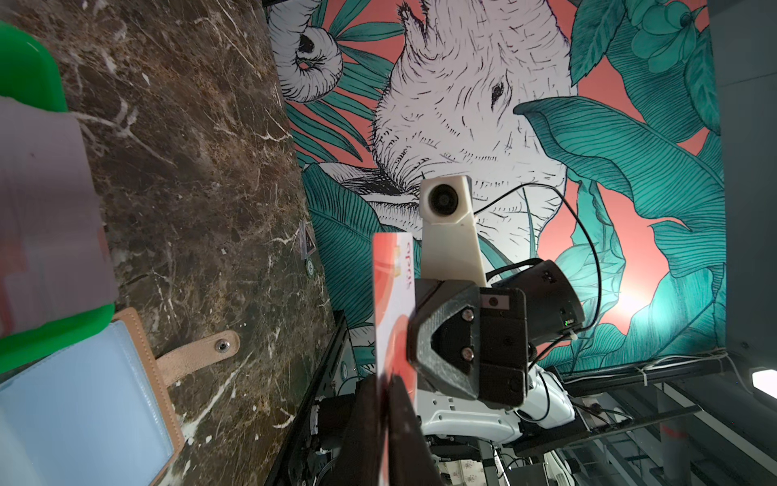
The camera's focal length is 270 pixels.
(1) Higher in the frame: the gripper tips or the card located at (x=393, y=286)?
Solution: the card located at (x=393, y=286)
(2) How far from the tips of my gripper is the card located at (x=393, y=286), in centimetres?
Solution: 3.8 centimetres
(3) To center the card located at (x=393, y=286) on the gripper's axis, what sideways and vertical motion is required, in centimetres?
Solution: 0.4 centimetres to the right, 3.7 centimetres up
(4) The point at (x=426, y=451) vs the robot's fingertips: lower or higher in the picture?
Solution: lower
